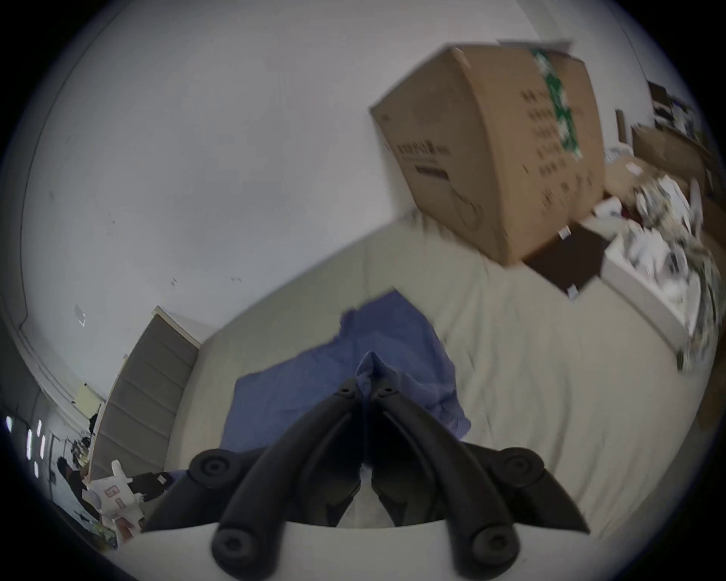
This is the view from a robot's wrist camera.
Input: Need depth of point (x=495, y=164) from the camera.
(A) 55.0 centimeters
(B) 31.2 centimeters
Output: (B)
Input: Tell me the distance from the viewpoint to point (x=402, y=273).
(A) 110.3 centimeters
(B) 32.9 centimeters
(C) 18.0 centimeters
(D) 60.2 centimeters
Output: (D)
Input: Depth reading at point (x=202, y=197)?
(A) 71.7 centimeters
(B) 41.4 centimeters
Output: (A)
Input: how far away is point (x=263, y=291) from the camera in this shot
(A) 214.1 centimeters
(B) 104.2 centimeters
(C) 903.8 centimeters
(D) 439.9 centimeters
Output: (B)
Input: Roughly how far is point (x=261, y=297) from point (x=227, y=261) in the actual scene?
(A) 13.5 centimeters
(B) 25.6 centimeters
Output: (B)
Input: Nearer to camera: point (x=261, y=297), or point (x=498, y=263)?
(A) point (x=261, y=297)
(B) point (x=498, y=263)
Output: (B)
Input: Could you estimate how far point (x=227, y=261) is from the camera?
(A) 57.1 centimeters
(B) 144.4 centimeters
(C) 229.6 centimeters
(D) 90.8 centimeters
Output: (D)
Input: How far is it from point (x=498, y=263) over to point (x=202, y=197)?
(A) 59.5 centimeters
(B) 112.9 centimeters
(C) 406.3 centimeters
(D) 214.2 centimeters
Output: (B)
